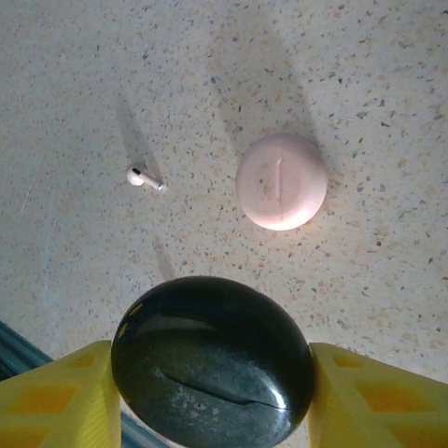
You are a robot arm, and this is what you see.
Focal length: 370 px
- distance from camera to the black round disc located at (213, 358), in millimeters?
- Around 75 mm.
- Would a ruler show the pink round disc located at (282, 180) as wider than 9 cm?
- No.
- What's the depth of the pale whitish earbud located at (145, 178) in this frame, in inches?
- Around 10.1 in.
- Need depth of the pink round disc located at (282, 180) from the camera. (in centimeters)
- Around 17.7 cm.
